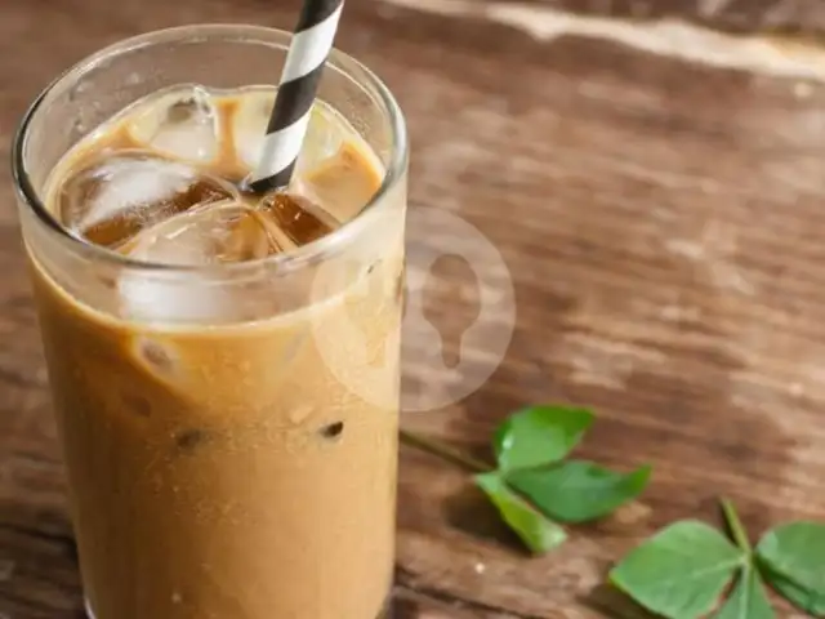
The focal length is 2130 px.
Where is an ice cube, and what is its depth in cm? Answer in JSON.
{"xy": [132, 195], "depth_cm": 39.7}
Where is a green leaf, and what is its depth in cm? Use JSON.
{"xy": [578, 489], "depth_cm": 45.2}
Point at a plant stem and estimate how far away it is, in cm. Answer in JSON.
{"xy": [444, 451], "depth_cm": 46.3}
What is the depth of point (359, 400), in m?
0.391
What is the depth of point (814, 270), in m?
0.506
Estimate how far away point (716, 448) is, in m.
0.465
